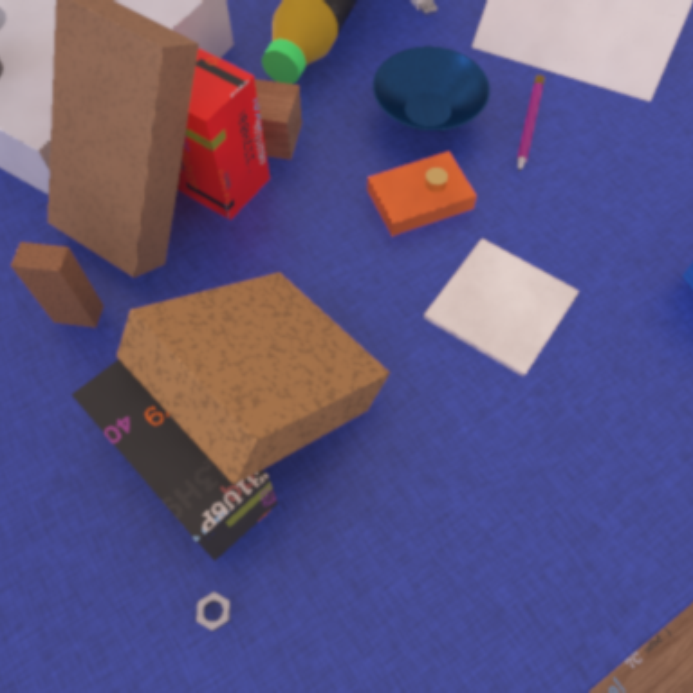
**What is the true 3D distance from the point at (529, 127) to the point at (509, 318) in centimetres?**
16.5

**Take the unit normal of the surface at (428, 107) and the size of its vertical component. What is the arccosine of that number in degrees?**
0

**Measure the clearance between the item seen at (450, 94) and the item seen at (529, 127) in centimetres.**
3.6

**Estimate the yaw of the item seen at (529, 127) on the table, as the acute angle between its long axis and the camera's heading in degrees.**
17

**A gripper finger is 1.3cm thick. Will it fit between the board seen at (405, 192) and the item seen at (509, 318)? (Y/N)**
Y

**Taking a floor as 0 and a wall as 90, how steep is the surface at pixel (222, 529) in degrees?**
89

